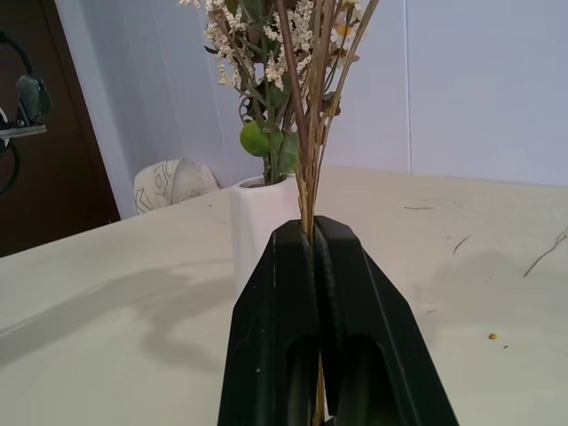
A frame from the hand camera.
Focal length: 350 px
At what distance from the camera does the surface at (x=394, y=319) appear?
Depth: 6.3 centimeters.
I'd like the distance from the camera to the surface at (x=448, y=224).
It's 48.7 centimeters away.
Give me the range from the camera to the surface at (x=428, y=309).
Estimated at 31.4 centimeters.
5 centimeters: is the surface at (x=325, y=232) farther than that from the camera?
Yes
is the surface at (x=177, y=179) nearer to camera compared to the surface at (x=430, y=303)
No
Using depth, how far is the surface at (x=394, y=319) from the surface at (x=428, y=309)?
Somewhere around 28.4 centimeters.
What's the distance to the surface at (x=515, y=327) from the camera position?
Estimated at 27.7 centimeters.
